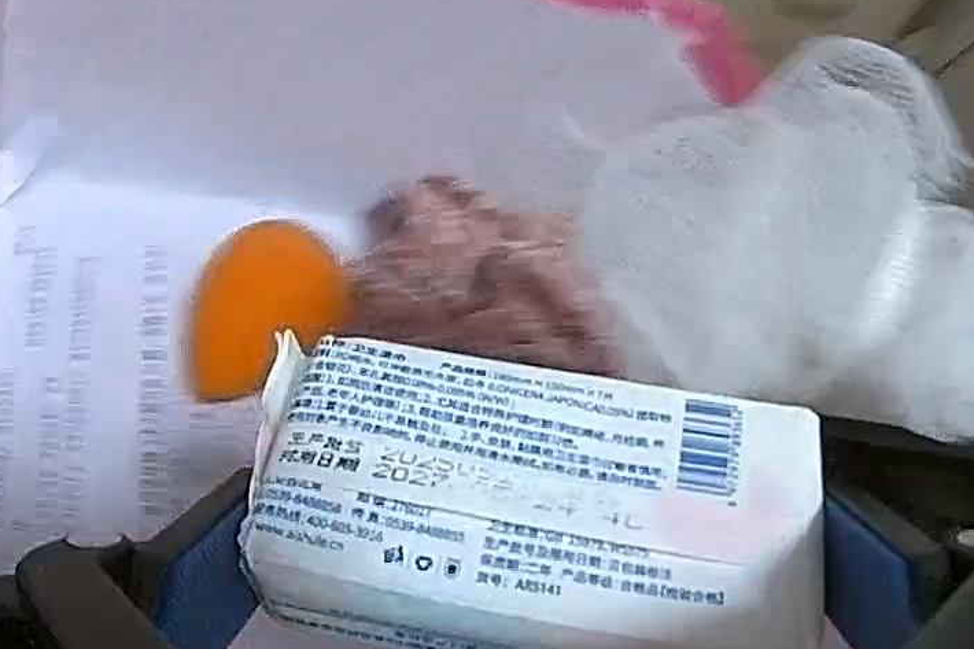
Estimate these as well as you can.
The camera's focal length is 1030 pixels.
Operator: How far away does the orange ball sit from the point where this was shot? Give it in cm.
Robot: about 26 centimeters
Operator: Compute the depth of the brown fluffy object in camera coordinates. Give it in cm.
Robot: about 28 centimeters
